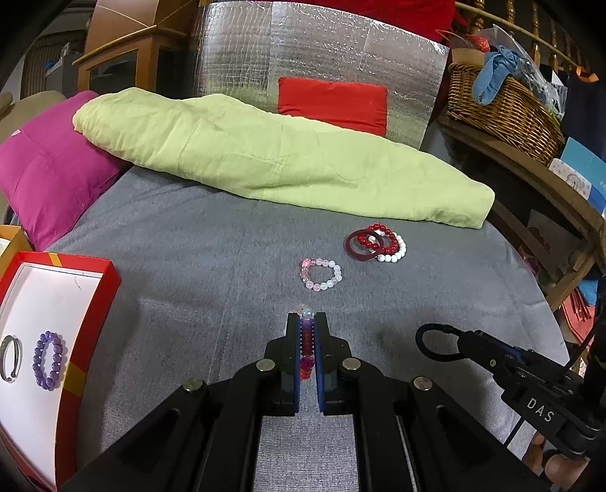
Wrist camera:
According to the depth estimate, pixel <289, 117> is 23.0 in from the camera.
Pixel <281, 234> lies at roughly 11.8 in from the camera.
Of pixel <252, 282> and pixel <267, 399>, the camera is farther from pixel <252, 282>.
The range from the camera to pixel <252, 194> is 13.9 in.
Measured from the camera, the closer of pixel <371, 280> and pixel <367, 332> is pixel <367, 332>.
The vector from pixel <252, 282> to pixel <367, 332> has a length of 4.9 in.
